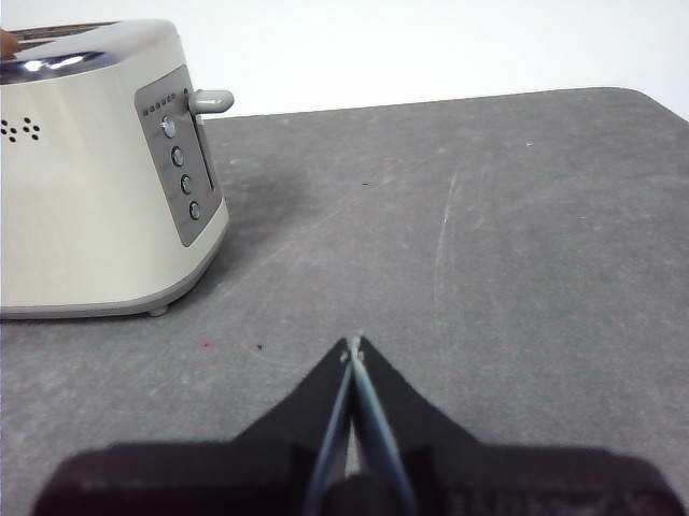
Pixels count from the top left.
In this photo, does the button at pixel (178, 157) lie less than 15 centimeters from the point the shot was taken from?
no
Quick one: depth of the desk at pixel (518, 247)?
38.3 centimeters.
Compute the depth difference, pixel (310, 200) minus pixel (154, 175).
Pixel (310, 200) is 18.2 centimeters farther back.
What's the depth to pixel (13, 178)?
28.5 centimeters or so.
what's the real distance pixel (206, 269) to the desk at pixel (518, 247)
My estimate is 25.4 centimeters.
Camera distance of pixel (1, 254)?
The camera is 31.6 centimeters from pixel (1, 254).
